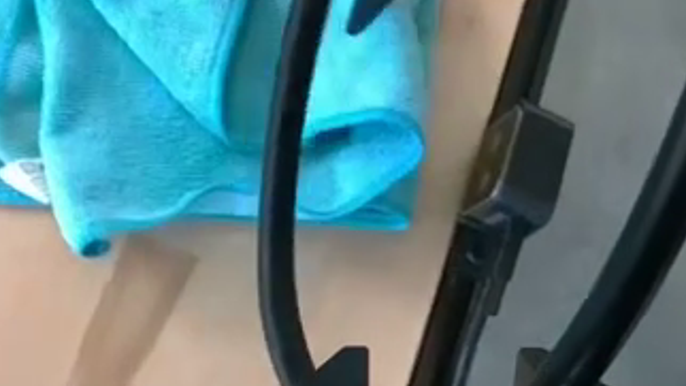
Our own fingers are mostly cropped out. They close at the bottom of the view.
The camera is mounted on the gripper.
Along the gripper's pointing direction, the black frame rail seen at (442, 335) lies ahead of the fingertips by 19 centimeters.
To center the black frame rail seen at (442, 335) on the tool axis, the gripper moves 1 centimeter right and 8 centimeters down.
